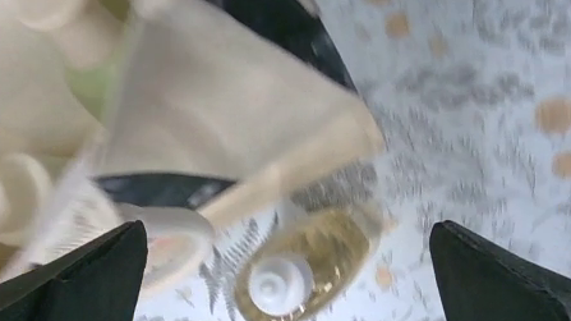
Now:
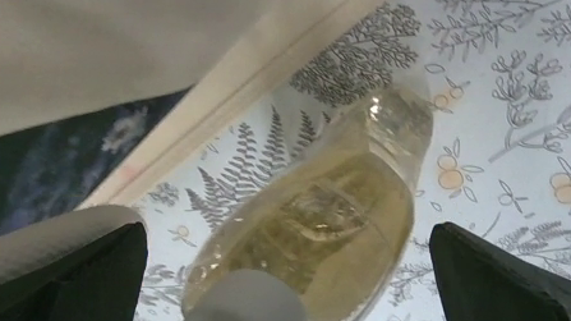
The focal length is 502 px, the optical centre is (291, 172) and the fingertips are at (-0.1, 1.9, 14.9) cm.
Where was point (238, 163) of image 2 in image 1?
[241, 245]
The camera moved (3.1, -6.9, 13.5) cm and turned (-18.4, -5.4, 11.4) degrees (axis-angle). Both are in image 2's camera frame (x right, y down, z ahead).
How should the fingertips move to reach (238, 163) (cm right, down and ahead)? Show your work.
In image 1: (241, 245)
Lens distortion: small
Corrected for the turn = (241, 245) rotated by (18.4, 5.4, -11.4) degrees = (288, 87)
Shift in y = 87 - 163 = -76 px
Pixels from centre = 87 - 172 = -85 px
Depth = (focal length · move down - pixels from centre · move ahead) / shift = (502 · (-6.9) - (-85) · 13.5) / (-76) = (-3463.8 - (-1147.5)) / (-76) = -2316.3 / (-76) = 30.5 cm
Right of the camera = (x - centre x) · depth / focal length = (238 - 291) · 30.5 / 502 = -3.2 cm
Down from the camera = (y - centre y) · depth / focal length = (163 - 172) · 30.5 / 502 = -0.5 cm
Offset = (right, down, depth) - fingertips = (-3.2, -0.5, 30.5) - (-0.1, 1.9, 14.9) = (-3.1, -2.4, 15.6) cm
Between the fingers? no
